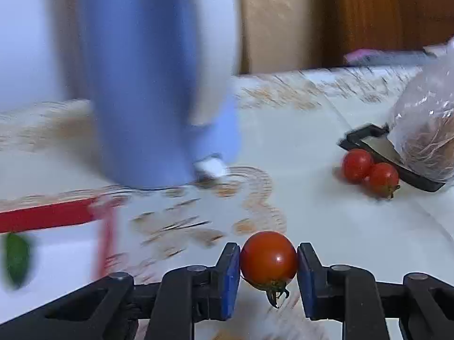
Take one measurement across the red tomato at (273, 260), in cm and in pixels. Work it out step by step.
Physical span: about 2.1 cm
Edge pixels: (251, 284), (290, 243)
Span in the image = sqrt((290 - 251)^2 + (284 - 243)^2) = 57 px
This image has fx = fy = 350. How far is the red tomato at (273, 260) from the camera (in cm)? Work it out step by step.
Depth = focal length * physical span / span in the image = 350 * 2.1 / 57 = 12.9 cm
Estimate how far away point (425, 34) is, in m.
0.944
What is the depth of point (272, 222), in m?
0.267
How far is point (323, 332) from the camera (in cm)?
18.3
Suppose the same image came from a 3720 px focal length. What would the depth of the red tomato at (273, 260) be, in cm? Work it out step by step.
Depth = focal length * physical span / span in the image = 3720 * 2.1 / 57 = 137.1 cm
